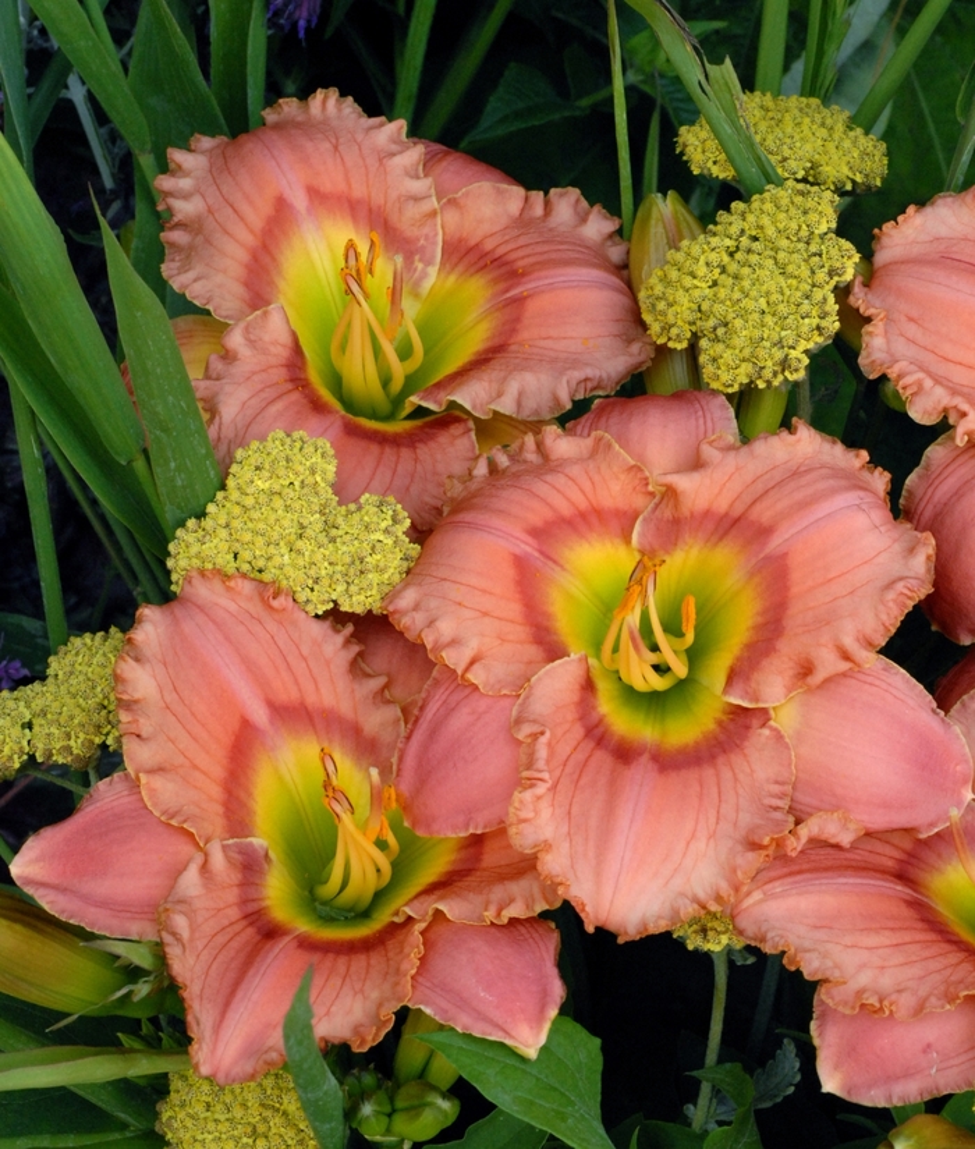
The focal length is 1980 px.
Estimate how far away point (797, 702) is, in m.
0.47
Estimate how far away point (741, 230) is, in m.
0.49
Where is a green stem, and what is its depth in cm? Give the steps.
Location: (41, 517)
Endpoints: (16, 383), (60, 645)
Apparent size = √((60 − 16)² + (645 − 383)²) = 266 px
Real size ≈ 7.1 cm
Distance from the camera = focal length × real size / apparent size = 1980 × 7.1 / 266 = 52.8 cm
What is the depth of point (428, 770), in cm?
47.0
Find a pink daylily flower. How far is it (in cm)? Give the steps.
Location: (658, 639)
Endpoints: (570, 894), (729, 410)
Apparent size = √((729 − 570)² + (894 − 410)²) = 509 px
Real size ≈ 12.3 cm
Distance from the camera = focal length × real size / apparent size = 1980 × 12.3 / 509 = 47.8 cm
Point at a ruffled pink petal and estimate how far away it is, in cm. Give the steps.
Location: (796, 556)
Endpoints: (709, 444), (874, 656)
Apparent size = √((874 − 709)² + (656 − 444)²) = 269 px
Real size ≈ 6.4 cm
Distance from the camera = focal length × real size / apparent size = 1980 × 6.4 / 269 = 47.1 cm
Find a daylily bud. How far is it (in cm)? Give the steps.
Location: (651, 255)
Endpoints: (656, 194), (672, 393)
Apparent size = √((672 − 656)² + (393 − 194)²) = 200 px
Real size ≈ 5.2 cm
Distance from the camera = focal length × real size / apparent size = 1980 × 5.2 / 200 = 51.5 cm
